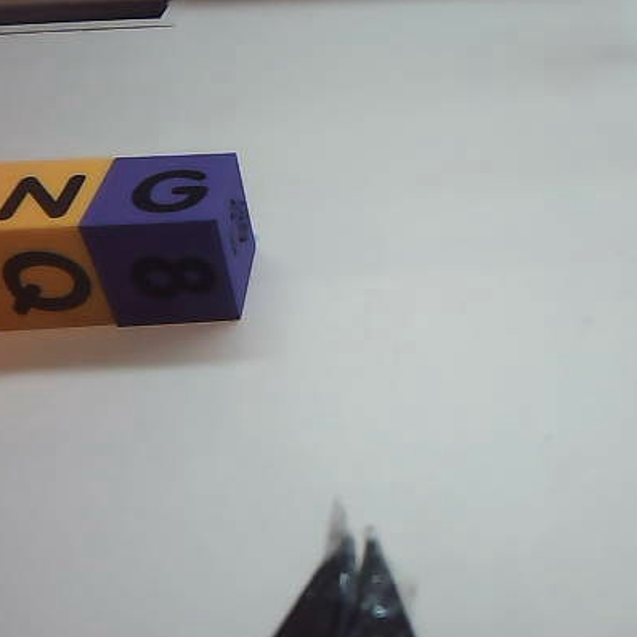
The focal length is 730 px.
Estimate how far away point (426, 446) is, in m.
0.250
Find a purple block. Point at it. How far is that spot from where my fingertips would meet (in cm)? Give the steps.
Where the fingertips would meet: at (356, 557), depth ≈ 9.6 cm
Purple block: at (167, 223), depth ≈ 27.0 cm
Forward = object depth - fingertip depth = 27.0 - 9.6 = 17.4 cm
Right of the fingertips ≈ -8.6 cm
Down from the fingertips ≈ -5.6 cm
Total distance = sqrt(forward^2 + right^2 + down^2) = sqrt(17.4^2 + (-8.6)^2 + (-5.6)^2) = 20.2 cm
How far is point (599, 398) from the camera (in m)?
0.266
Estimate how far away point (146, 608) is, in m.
0.207
